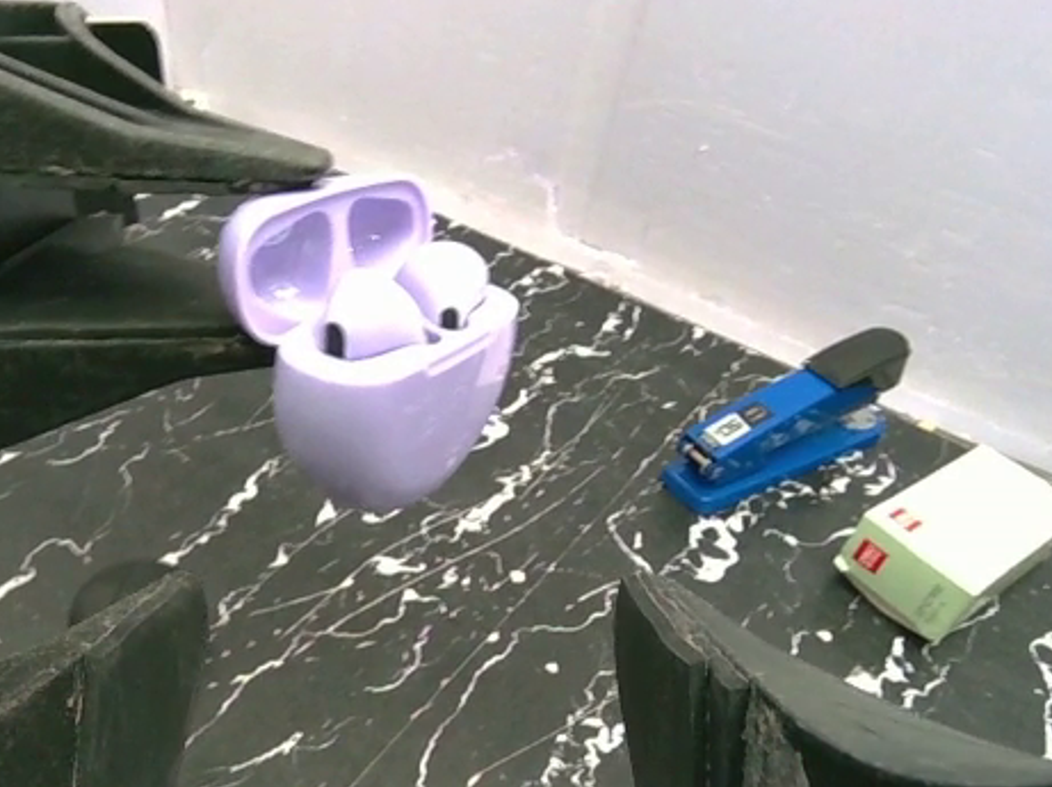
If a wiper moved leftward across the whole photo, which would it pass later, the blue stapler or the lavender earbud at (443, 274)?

the lavender earbud

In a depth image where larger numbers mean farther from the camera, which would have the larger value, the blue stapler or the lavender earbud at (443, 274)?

the blue stapler

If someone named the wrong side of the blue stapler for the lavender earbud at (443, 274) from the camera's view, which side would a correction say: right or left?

left

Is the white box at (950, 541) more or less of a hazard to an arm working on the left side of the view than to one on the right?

less

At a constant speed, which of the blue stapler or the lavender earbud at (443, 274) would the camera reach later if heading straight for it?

the blue stapler

